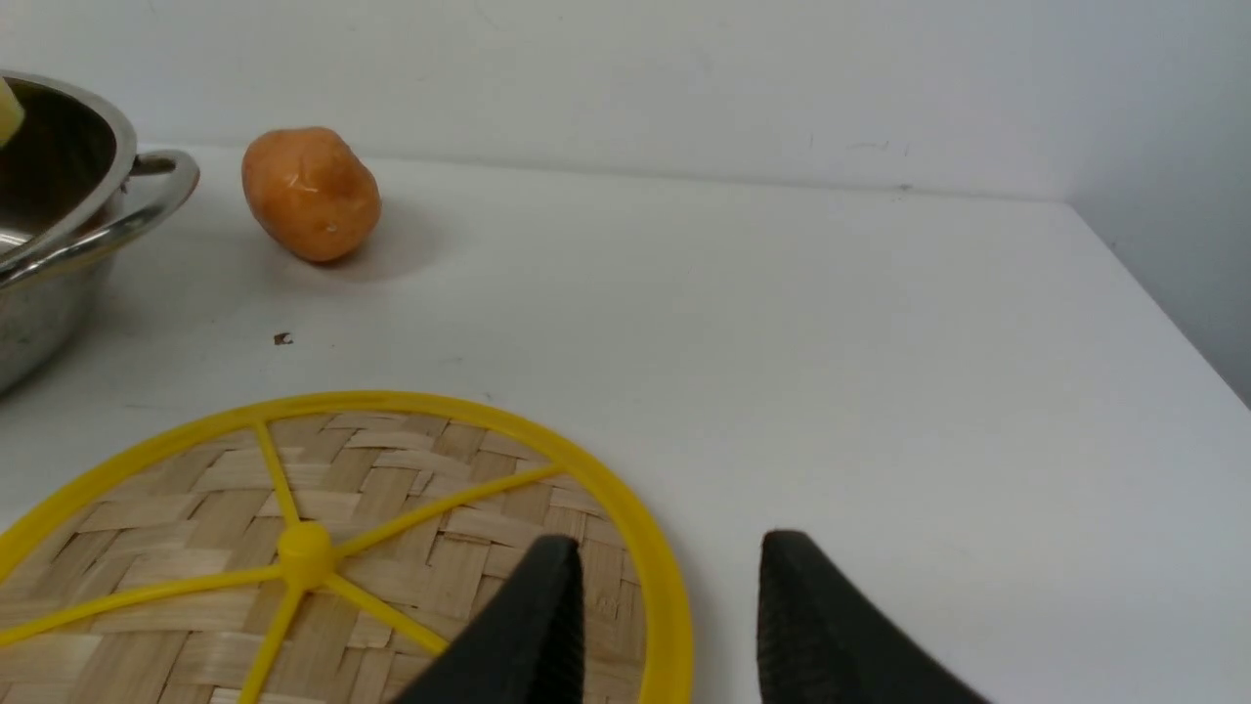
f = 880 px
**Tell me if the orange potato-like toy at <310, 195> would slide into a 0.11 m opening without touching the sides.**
Yes.

